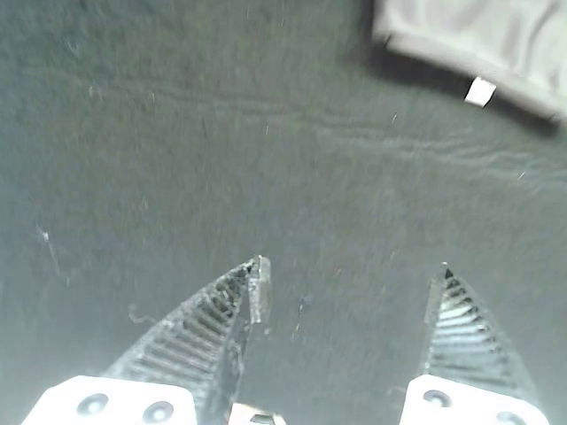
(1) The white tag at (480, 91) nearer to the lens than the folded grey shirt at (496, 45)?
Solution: No
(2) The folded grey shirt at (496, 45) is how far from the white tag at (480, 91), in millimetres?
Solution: Somewhere around 41 mm.
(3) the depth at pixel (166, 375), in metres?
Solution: It's 0.085 m away.
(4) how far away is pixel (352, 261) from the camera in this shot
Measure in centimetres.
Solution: Depth: 28.2 cm.
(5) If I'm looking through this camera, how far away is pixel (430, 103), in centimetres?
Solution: Looks like 27.2 cm.
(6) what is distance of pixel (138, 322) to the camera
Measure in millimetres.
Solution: The depth is 281 mm.
